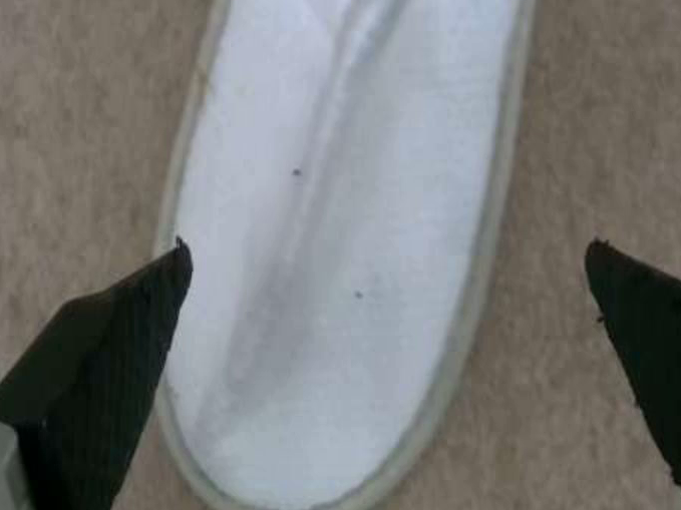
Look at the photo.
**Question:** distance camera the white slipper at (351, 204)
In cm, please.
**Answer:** Roughly 16.3 centimetres.

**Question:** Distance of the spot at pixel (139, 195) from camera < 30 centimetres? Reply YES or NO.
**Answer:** YES.

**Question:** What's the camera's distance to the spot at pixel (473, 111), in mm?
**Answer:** The spot at pixel (473, 111) sits about 160 millimetres away.

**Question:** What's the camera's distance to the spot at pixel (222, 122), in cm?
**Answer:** Approximately 17.1 centimetres.

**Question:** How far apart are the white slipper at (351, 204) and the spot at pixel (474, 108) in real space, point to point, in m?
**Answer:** 0.047 metres

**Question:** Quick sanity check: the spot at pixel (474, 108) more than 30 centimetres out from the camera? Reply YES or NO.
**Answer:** NO.

